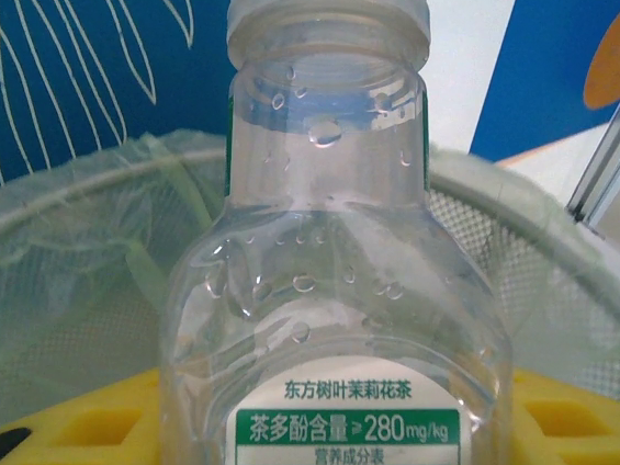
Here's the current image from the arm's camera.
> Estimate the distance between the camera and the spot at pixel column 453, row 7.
11.9 in
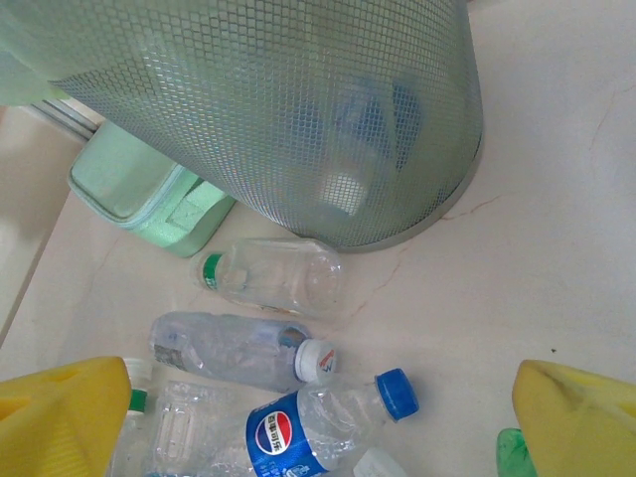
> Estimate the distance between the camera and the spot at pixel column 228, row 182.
9.7 in
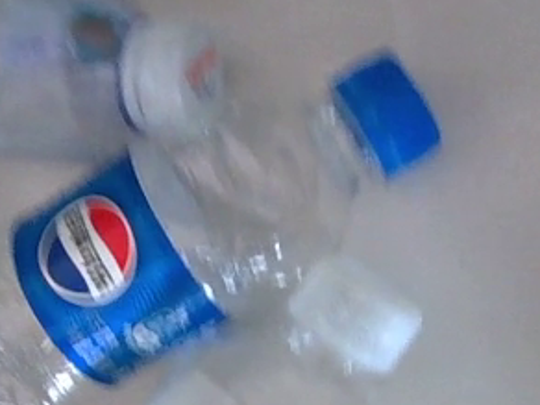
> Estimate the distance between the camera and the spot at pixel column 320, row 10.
8.9 in
